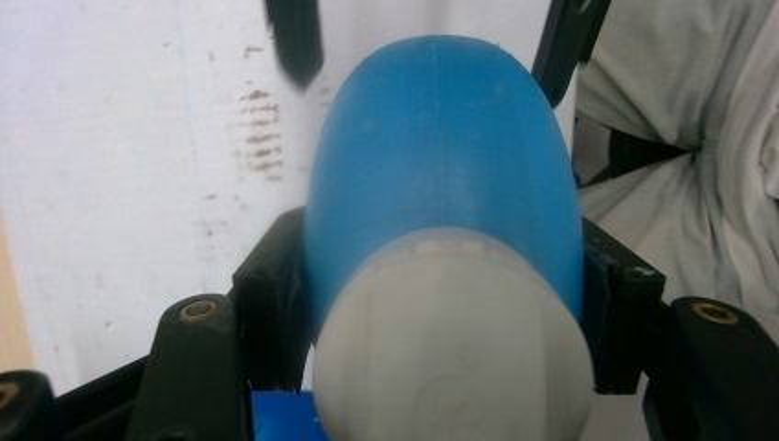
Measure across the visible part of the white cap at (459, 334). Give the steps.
Physical size ≈ 4.2 cm
Opposite edges: (320, 334), (581, 334)
Size in the image = 581 - 320 = 261 px
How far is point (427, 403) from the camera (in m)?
0.06
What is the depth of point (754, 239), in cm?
38.1
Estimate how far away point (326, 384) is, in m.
0.06
